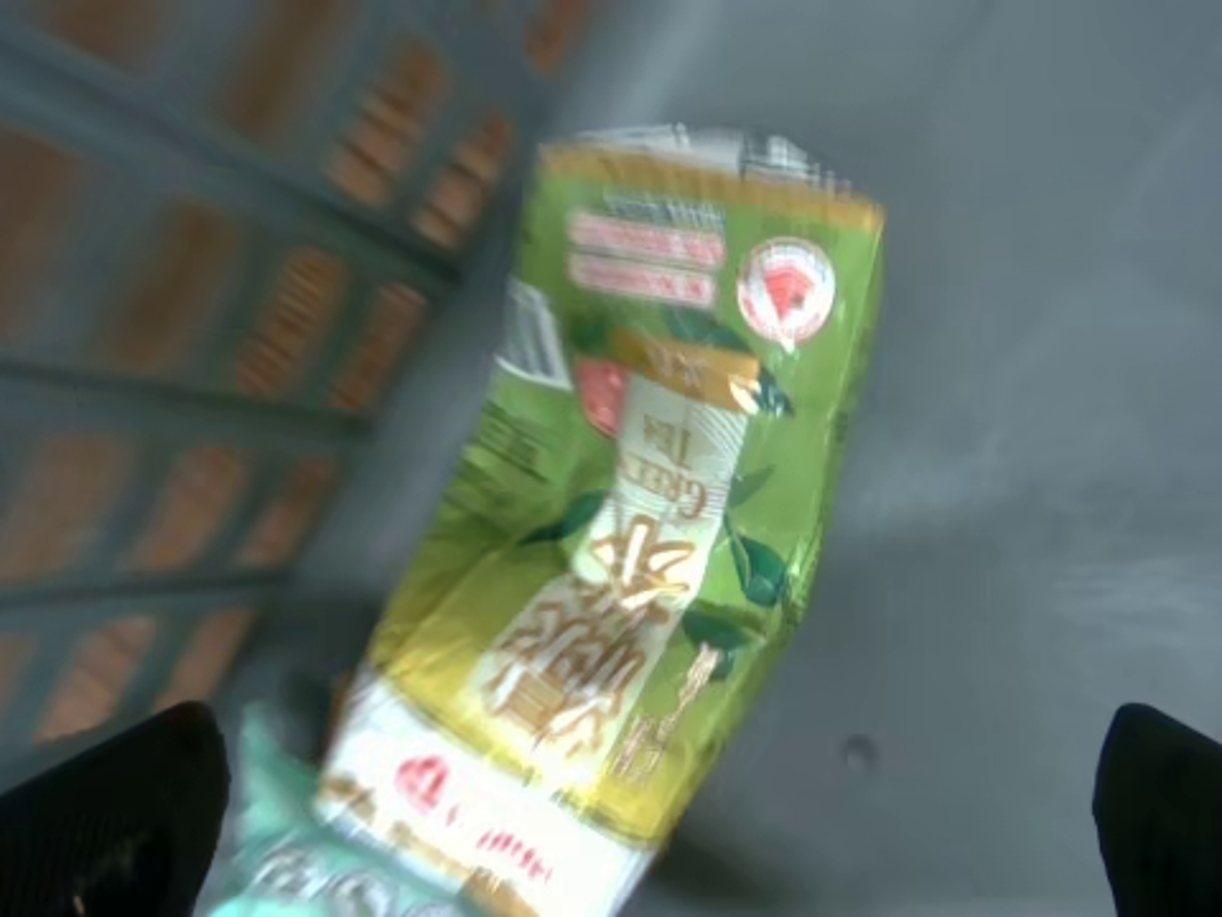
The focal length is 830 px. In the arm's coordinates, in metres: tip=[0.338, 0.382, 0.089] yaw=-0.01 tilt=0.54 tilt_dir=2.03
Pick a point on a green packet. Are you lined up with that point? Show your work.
Green packet: pixel (602, 597)
Where the gripper would land: (700, 682)
Offset right in the image ~ -0.017 m
Offset up in the image ~ 0.013 m
Image right, in the arm's axes = (cos(yaw), sin(yaw)) = (cos(-0.01), sin(-0.01)) = (1.000, -0.010)
Image up, in the arm's axes = (-sin(yaw), cos(yaw)) = (0.010, 1.000)
Move = offset right * image right + offset up * image up = -0.017 * (1.000, -0.010) + 0.013 * (0.010, 1.000) = (-0.017, 0.013) m
Target = tip + move = (0.338, 0.382) + (-0.017, 0.013) = (0.321, 0.395) m
Length of the move = sqrt((-0.017)**2 + 0.013**2) = 0.021 m
Lined up (within 0.02 m)? 0.021 >= 0.02, so no
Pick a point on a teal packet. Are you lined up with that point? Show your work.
Teal packet: pixel (301, 874)
Where the gripper would land: (700, 682)
Offset right in the image ~ -0.080 m
Offset up in the image ~ -0.045 m
Image right, in the arm's axes = (cos(yaw), sin(yaw)) = (cos(-0.01), sin(-0.01)) = (1.000, -0.010)
Image up, in the arm's axes = (-sin(yaw), cos(yaw)) = (0.010, 1.000)
Move = offset right * image right + offset up * image up = -0.080 * (1.000, -0.010) + (-0.045) * (0.010, 1.000) = (-0.080, -0.044) m
Target = tip + move = (0.338, 0.382) + (-0.080, -0.044) = (0.258, 0.338) m
Length of the move = sqrt((-0.080)**2 + (-0.044)**2) = 0.091 m
Lined up (within 0.02 m)? 0.091 >= 0.02, so no
